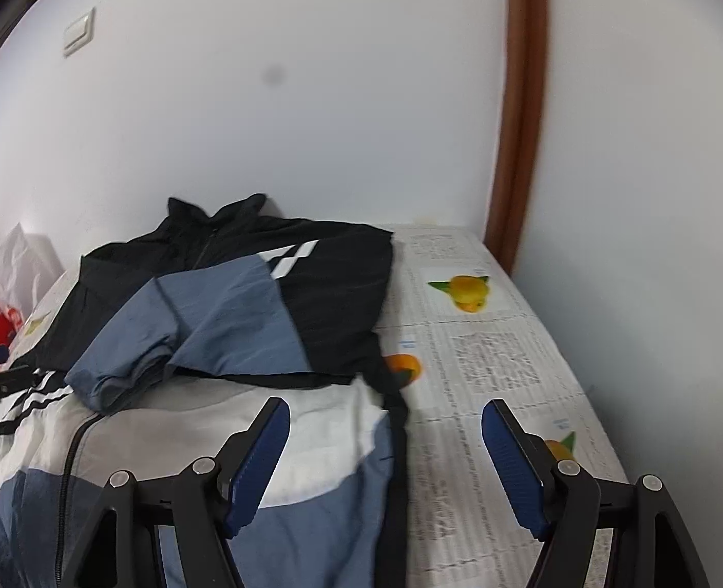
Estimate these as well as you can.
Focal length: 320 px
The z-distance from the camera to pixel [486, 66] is 394 mm.
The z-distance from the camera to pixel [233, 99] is 410 mm.
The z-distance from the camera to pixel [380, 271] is 376 mm.
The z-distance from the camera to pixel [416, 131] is 466 mm.
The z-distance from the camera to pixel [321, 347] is 263 mm.
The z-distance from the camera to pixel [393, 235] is 508 mm.
